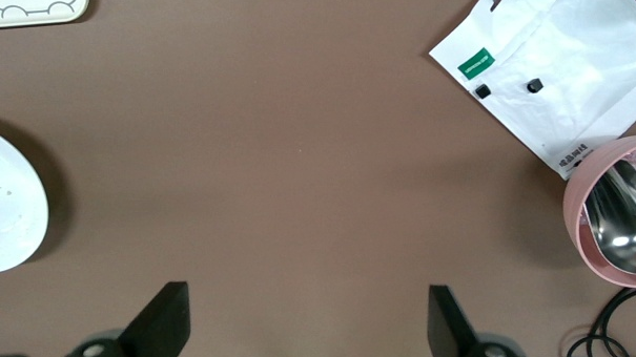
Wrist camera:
does the pink cup fall within 0.9 m of gripper tips
True or false?

True

